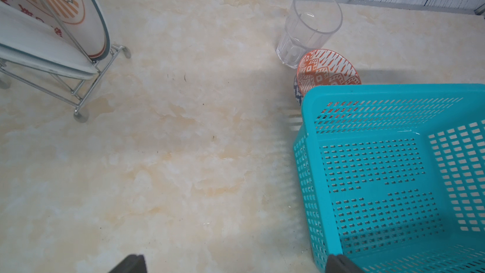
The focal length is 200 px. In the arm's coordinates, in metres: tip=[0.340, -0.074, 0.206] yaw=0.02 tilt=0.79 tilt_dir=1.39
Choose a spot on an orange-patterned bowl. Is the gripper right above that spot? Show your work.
Orange-patterned bowl: pixel (323, 67)
Where the gripper would land: (201, 227)
Offset right in the picture ≈ 0.195 m
Offset up in the picture ≈ 0.237 m
Picture right, in the arm's axes = (cos(yaw), sin(yaw)) = (cos(0.02), sin(0.02)) = (1.000, 0.020)
Picture up, in the arm's axes = (-sin(yaw), cos(yaw)) = (-0.020, 1.000)
Move = offset right × picture right + offset up × picture up = 0.195 × (1.000, 0.020) + 0.237 × (-0.020, 1.000) = (0.190, 0.241) m
Goal = tip + move = (0.340, -0.074) + (0.190, 0.241) = (0.530, 0.167) m
Length of the move = √(0.190² + 0.241²) = 0.307 m
Lined up (within 0.02 m)? 0.307 ≥ 0.02, so no
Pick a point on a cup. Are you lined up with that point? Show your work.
Cup: pixel (314, 8)
Where the gripper would land: (201, 227)
Offset right in the picture ≈ 0.164 m
Offset up in the picture ≈ 0.315 m
Picture right, in the arm's axes = (cos(yaw), sin(yaw)) = (cos(0.02), sin(0.02)) = (1.000, 0.020)
Picture up, in the arm's axes = (-sin(yaw), cos(yaw)) = (-0.020, 1.000)
Move = offset right × picture right + offset up × picture up = 0.164 × (1.000, 0.020) + 0.315 × (-0.020, 1.000) = (0.158, 0.318) m
Goal = tip + move = (0.340, -0.074) + (0.158, 0.318) = (0.498, 0.244) m
Length of the move = √(0.158² + 0.318²) = 0.355 m
Lined up (within 0.02 m)? 0.355 ≥ 0.02, so no
